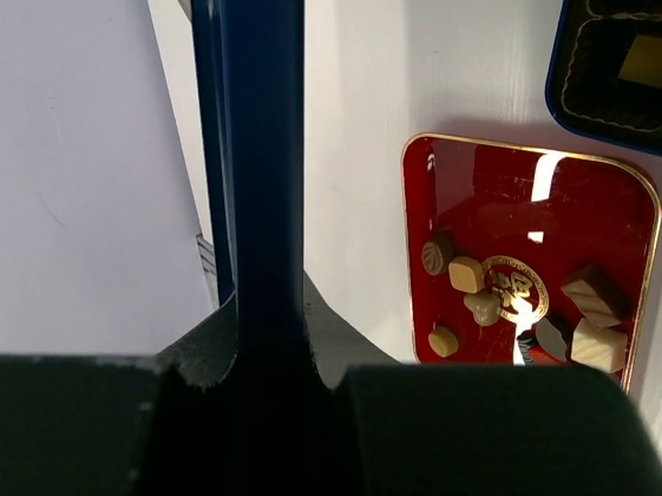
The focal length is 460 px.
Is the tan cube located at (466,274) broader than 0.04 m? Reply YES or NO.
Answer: NO
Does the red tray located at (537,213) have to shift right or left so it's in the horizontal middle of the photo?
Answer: left
